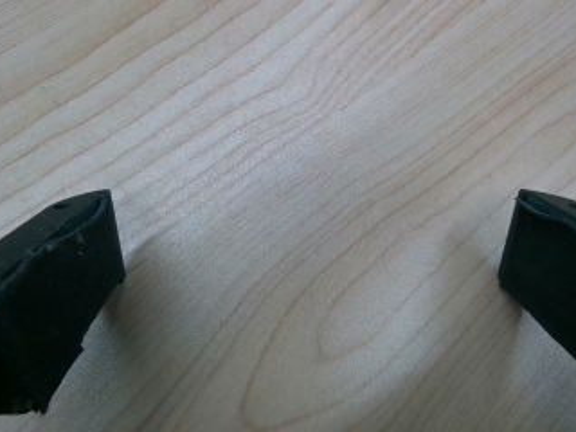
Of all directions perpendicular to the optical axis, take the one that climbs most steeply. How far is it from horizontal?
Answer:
22 deg
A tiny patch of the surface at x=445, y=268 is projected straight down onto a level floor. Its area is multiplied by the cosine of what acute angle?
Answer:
0 deg
